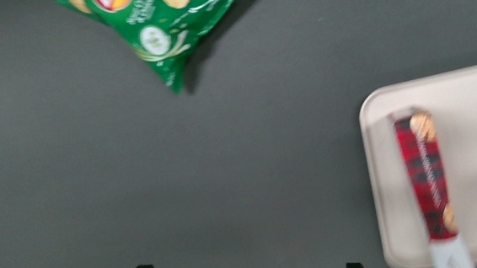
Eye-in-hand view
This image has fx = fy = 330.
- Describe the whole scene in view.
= A dark grey surface fills most of the view, with part of a shiny green snack bag at the top left. At the right edge, a pale tray with rounded corners holds a long, narrow package with a red and black checked pattern.
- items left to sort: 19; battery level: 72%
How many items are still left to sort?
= 19 items
- What's the left-right separation from the fingertips to the spot at <434, 198>? Give it in centimetres. Leave out the unit. Count right as positive.
= 19.3
- Ignoring left-right and up-down, how far ahead of the fingers along the gripper's axis is the spot at <434, 198>? Give it in centimetres. Leave out the unit.
= 19.6
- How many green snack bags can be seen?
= There is one green snack bag in view.
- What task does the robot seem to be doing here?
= It seems to be moving packaged snacks into or out of a tray.
